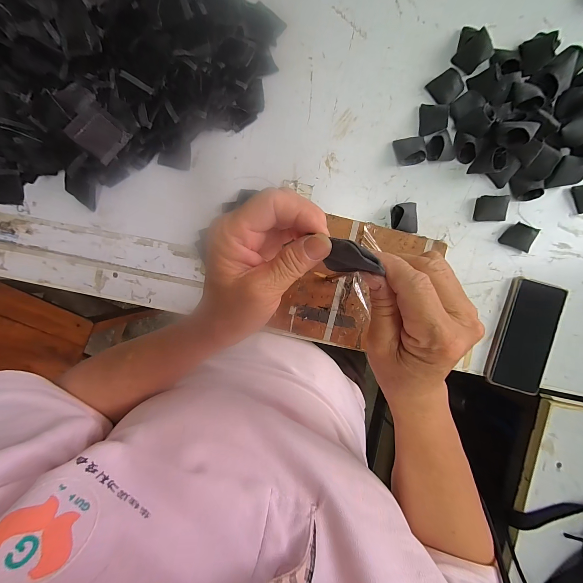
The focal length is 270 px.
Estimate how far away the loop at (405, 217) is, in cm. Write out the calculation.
Opposite edges: (406, 202), (406, 232)
True span: about 4.3 cm
Apparent span = 232 - 202 = 30 px
Distance = focal length * true span / apparent span = 270 * 4.3 / 30 = 38.7 cm
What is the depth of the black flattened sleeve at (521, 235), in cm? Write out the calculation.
Opposite edges: (504, 231), (533, 242)
True span: about 4.5 cm
Apparent span = sqrt((533 - 504)^2 + (242 - 231)^2) = 31 px
Distance = focal length * true span / apparent span = 270 * 4.5 / 31 = 39.2 cm
